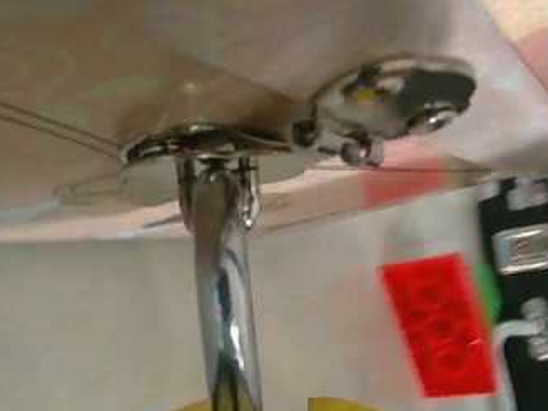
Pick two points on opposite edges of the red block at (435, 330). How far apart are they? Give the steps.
True span ≈ 3.4 cm
Edge pixels: (404, 340), (484, 315)
Span in pixels = √((484 - 404)² + (340 - 315)²) = 84 px
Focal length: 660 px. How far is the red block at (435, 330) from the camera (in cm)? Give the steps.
Depth = focal length · true span / span in pixels = 660 · 3.4 / 84 = 26.7 cm
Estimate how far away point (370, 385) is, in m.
0.239
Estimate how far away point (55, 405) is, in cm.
12.1
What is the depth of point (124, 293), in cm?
14.3
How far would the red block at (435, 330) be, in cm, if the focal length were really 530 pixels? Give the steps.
Depth = focal length · true span / span in pixels = 530 · 3.4 / 84 = 21.5 cm
